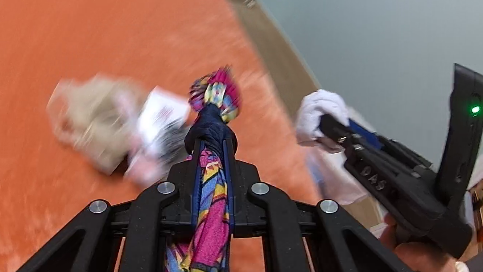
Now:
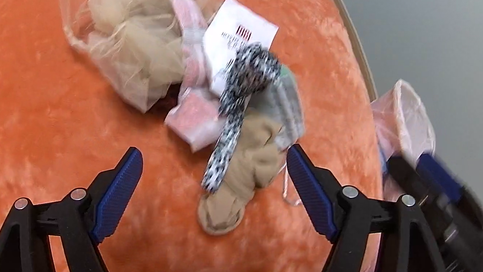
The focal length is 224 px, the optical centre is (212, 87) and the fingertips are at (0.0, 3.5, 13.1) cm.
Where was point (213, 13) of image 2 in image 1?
[143, 104]
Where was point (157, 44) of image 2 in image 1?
[111, 133]
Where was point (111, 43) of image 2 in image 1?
[85, 138]
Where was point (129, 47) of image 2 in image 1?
[96, 138]
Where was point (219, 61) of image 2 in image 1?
[149, 136]
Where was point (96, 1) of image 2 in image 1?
[71, 113]
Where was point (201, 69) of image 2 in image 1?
[140, 143]
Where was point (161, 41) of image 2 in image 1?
[113, 131]
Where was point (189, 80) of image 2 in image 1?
[133, 151]
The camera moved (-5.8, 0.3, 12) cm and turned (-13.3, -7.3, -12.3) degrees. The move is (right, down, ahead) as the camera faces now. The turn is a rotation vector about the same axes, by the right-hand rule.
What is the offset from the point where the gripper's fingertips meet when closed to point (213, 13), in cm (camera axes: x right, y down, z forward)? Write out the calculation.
In image 1: (143, 104)
Lens distortion: too large to triangulate
Depth ≈ 21.6 cm
Right of the camera ≈ 0.0 cm
Down from the camera ≈ -7.3 cm
Offset = (right, down, depth) − fingertips = (0.0, -7.3, 21.6) − (0.0, 3.5, 13.1) = (0.0, -10.8, 8.5) cm
Between the fingers? no
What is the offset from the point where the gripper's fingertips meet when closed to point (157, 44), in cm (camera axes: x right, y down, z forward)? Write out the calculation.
In image 1: (111, 133)
Lens distortion: too large to triangulate
Depth ≈ 15.0 cm
Right of the camera = (x − centre x) × depth / focal length = (157 − 212) × 15.0 / 224 = -3.7 cm
Down from the camera = (y − centre y) × depth / focal length = (44 − 87) × 15.0 / 224 = -2.9 cm
Offset = (right, down, depth) − fingertips = (-3.7, -2.9, 15.0) − (0.0, 3.5, 13.1) = (-3.7, -6.4, 1.9) cm
Between the fingers? no
